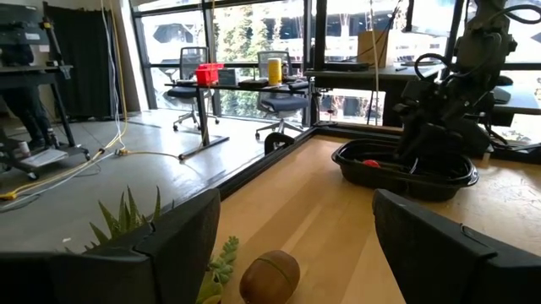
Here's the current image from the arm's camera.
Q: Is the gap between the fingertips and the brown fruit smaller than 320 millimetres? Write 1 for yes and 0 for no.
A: 1
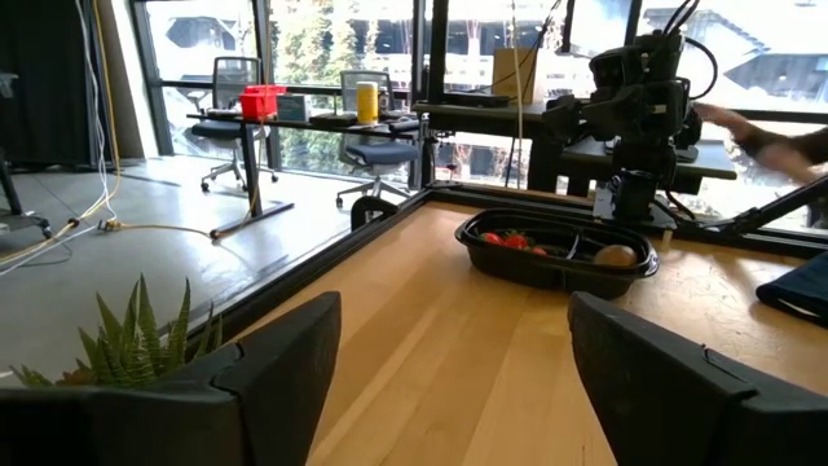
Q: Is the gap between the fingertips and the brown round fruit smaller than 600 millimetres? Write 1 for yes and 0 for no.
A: 1
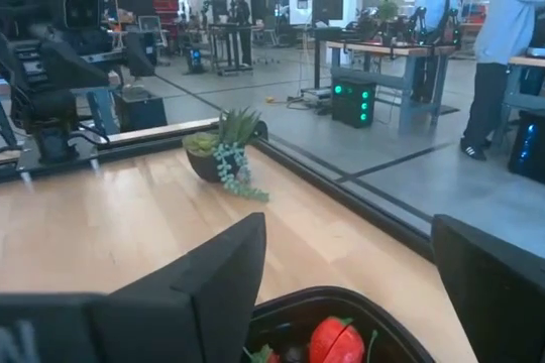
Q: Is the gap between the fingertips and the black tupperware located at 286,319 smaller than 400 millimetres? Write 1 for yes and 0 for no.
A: 1
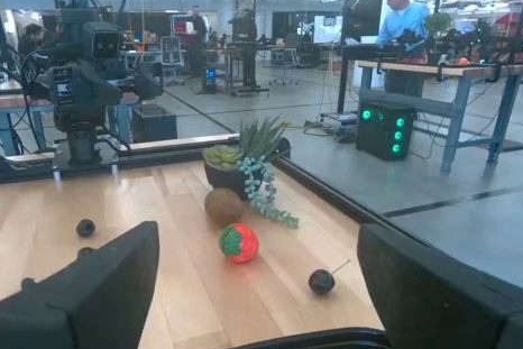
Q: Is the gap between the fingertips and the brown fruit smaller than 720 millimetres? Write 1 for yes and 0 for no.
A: 1
